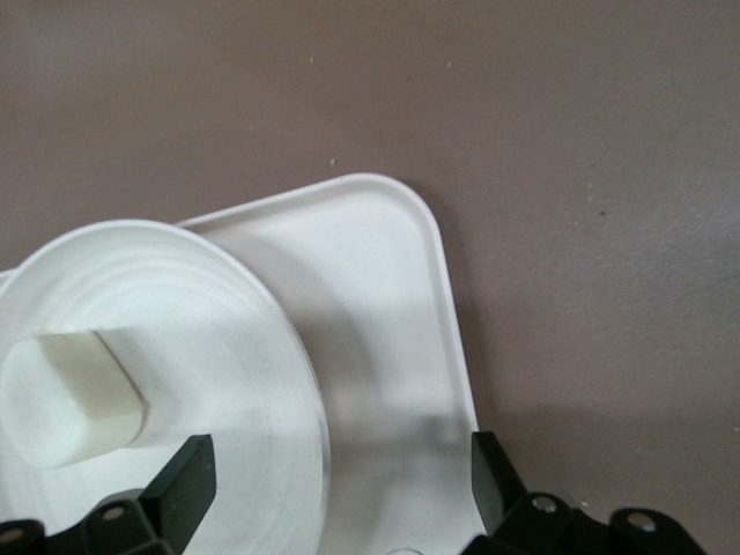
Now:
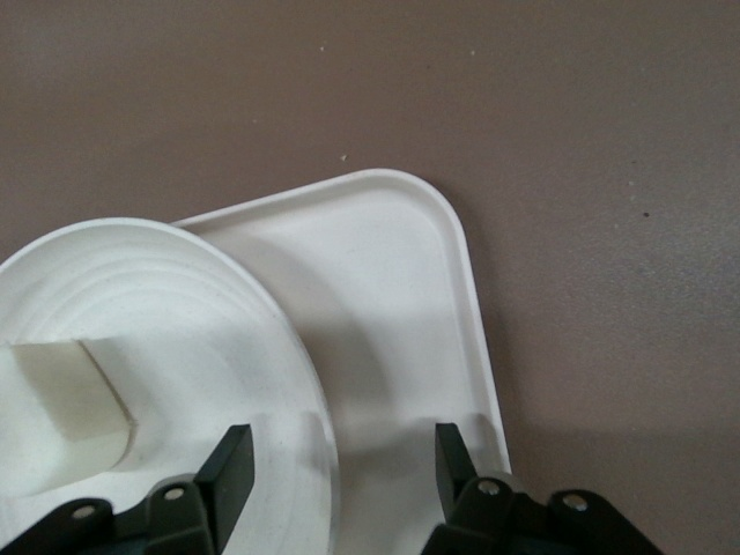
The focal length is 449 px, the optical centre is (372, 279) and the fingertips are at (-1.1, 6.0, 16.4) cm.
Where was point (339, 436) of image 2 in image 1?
[331, 414]
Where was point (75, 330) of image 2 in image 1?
[91, 321]
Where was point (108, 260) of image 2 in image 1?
[119, 258]
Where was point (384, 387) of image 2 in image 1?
[371, 370]
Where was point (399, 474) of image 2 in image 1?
[385, 448]
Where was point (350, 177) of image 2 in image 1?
[339, 181]
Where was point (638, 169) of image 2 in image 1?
[596, 172]
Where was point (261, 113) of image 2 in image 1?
[257, 120]
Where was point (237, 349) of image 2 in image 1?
[238, 337]
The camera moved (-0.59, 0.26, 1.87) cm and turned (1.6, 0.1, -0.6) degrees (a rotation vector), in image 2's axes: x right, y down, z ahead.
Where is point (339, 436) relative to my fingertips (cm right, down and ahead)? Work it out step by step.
In image 1: (331, 414)
Lens distortion: small
Without the rotation = (331, 414) rotated by (-1.6, -0.1, 0.6) degrees = (328, 427)
Shift in x = 328 - 339 = -11 px
Pixels from centre = 328 - 372 = -44 px
Depth = (focal length * move right - pixels from centre * move ahead) / shift = (449 * (-0.59) - (-44) * 1.87) / (-11) = (-264.91 - (-82.28)) / (-11) = -182.63 / (-11) = 16.6 cm
Right of the camera = (x - centre x) * depth / focal length = (339 - 372) * 16.6 / 449 = -1.2 cm
Down from the camera = (y - centre y) * depth / focal length = (436 - 279) * 16.6 / 449 = 5.8 cm
From the fingertips = (right, down, depth) - fingertips = (-1.2, 5.8, 16.6) - (-1.1, 6.0, 16.4) = (-0.1, -0.2, 0.2) cm
Would the fingertips close on that exact spot? yes
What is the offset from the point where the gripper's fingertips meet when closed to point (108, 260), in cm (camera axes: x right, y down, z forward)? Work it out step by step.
In image 1: (119, 258)
Lens distortion: small, but the shift is too small to rely on once the turn is undone
Estimated depth ≈ 19.1 cm
Right of the camera ≈ -11.4 cm
Down from the camera ≈ -0.8 cm
From the fingertips = (right, down, depth) - fingertips = (-11.4, -0.8, 19.1) - (-1.1, 6.0, 16.4) = (-10.3, -6.8, 2.7) cm
Would the fingertips close on that exact spot? no
